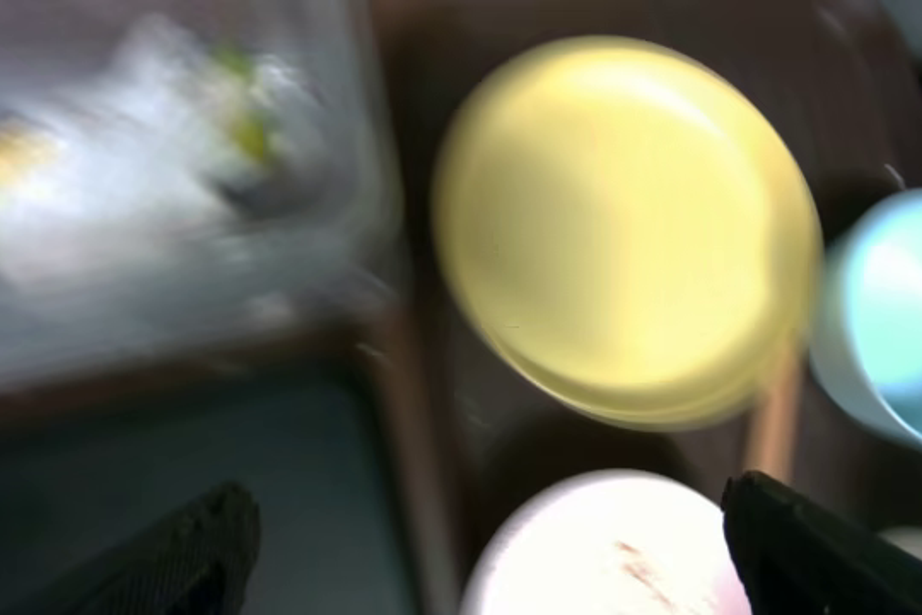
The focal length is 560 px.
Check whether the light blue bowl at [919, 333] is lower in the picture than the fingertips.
No.
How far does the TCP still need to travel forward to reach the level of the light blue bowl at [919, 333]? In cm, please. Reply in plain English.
Close to 18.5 cm.
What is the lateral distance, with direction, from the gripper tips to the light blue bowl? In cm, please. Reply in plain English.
23.0 cm to the right, roughly.
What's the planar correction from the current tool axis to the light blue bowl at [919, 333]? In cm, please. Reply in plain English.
Move 23.0 cm to the right and 6.8 cm down.
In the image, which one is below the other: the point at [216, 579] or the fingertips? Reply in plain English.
The point at [216, 579] appears below the fingertips in the image.
